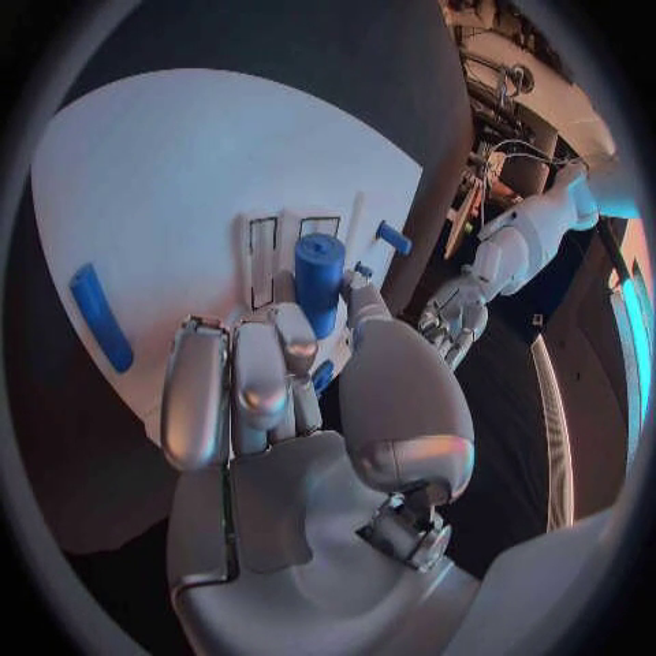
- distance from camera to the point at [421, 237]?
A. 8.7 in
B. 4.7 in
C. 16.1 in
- C.
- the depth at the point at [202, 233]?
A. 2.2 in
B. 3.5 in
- B.
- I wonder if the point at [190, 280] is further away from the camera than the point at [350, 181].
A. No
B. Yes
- A.
